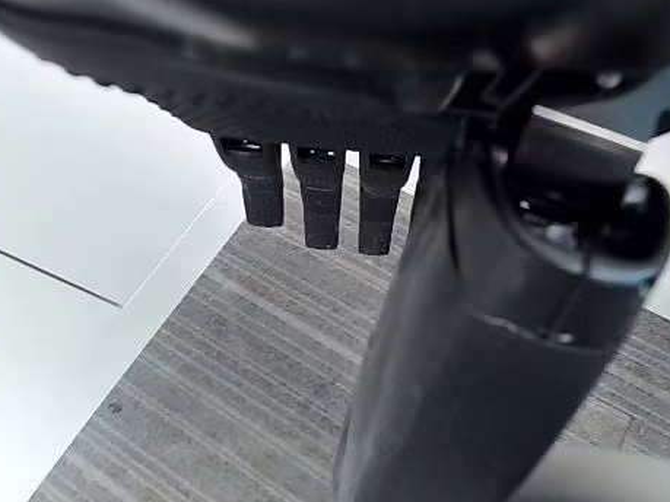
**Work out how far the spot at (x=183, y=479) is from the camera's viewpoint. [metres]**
The depth is 0.647 metres.

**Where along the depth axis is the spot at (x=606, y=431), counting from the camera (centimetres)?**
About 54.0 centimetres from the camera.

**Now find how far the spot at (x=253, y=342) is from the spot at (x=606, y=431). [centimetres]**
Roughly 52.2 centimetres in a straight line.

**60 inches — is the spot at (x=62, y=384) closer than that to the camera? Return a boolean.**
true

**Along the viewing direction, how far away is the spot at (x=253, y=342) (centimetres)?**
About 70.1 centimetres from the camera.

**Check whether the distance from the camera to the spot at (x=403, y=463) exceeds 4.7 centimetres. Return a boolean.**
true

